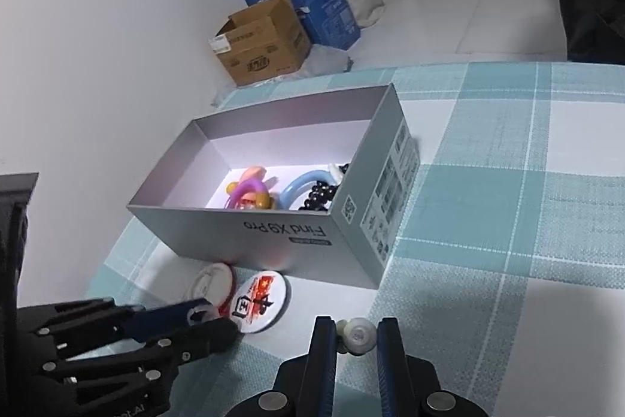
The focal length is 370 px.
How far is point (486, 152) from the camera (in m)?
0.22
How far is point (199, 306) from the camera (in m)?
0.20
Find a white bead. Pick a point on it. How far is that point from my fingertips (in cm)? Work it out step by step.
Where the fingertips would meet: pixel (360, 334), depth ≈ 12.9 cm
White bead: pixel (361, 335), depth ≈ 11.8 cm
Ahead = object depth − fingertip depth = 11.8 − 12.9 = -1.1 cm
Right of the fingertips ≈ 0.0 cm
Down from the fingertips ≈ -0.3 cm
Total distance = √(ahead² + right² + down²) = √((-1.1)² + 0.0² + (-0.3)²) = 1.1 cm
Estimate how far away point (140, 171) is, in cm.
98.9
